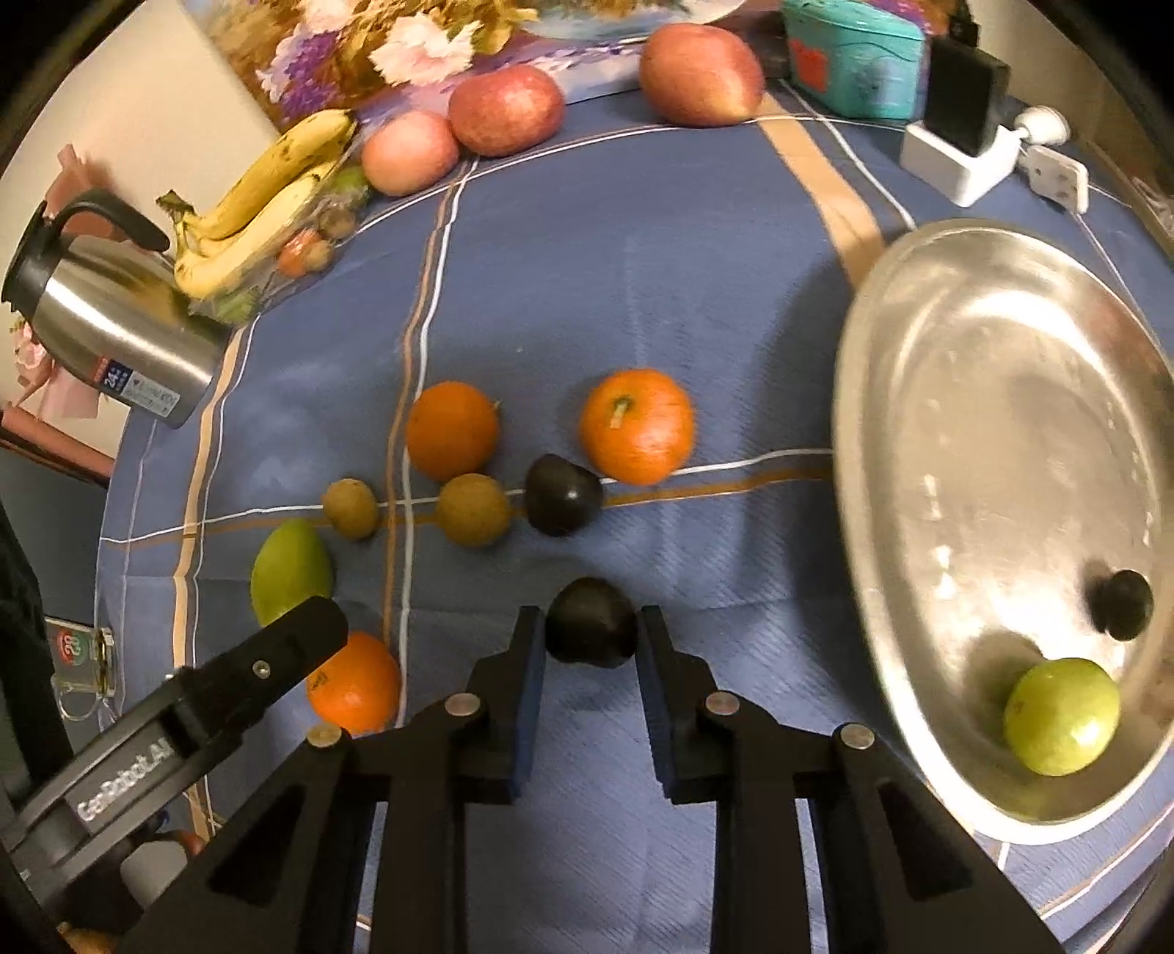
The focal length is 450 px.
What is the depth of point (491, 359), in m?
0.182
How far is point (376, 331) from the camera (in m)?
0.214
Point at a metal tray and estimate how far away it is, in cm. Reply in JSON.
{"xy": [851, 439], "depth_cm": 10.3}
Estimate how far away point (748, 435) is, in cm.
14.1
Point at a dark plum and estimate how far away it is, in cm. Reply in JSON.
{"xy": [591, 624], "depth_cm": 11.7}
